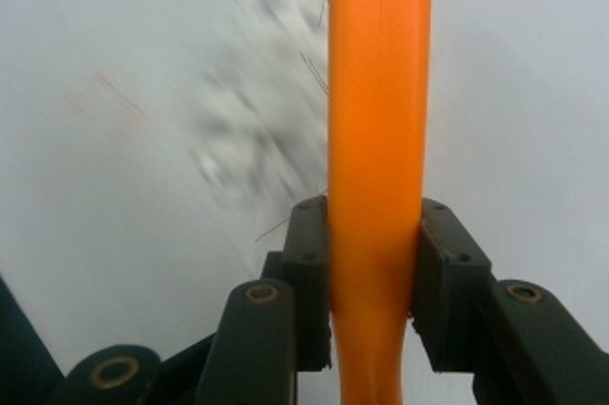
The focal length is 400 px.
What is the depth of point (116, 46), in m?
0.239
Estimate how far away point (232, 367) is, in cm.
5.4
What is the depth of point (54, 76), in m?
0.237
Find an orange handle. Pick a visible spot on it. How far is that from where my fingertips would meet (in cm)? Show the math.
Where the fingertips would meet: at (364, 230), depth ≈ 11.2 cm
Orange handle: at (379, 17), depth ≈ 8.0 cm
Forward = object depth - fingertip depth = 8.0 - 11.2 = -3.2 cm
Right of the fingertips ≈ 0.1 cm
Down from the fingertips ≈ -4.5 cm
Distance = √(forward² + right² + down²) = √((-3.2)² + 0.1² + (-4.5)²) = 5.5 cm
